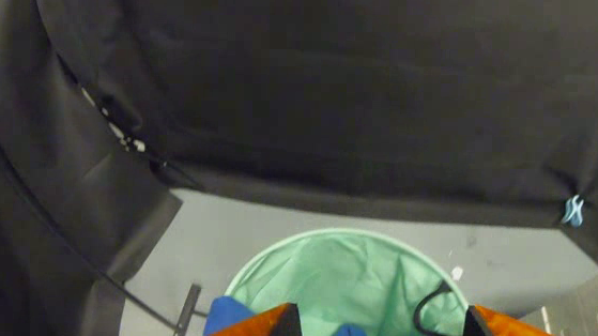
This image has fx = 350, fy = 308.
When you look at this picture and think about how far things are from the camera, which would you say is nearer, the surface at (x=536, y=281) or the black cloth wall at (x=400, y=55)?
The black cloth wall at (x=400, y=55), by the look of it.
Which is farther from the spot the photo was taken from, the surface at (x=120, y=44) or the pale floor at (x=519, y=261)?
The pale floor at (x=519, y=261) lies farther out.
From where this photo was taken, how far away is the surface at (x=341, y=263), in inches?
22.9in.
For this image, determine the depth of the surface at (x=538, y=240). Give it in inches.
It's about 39.9in away.
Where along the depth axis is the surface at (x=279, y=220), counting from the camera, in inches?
The depth is 40.6in.
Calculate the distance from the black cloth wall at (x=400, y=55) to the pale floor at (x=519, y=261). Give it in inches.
Best guess: 34.8in.
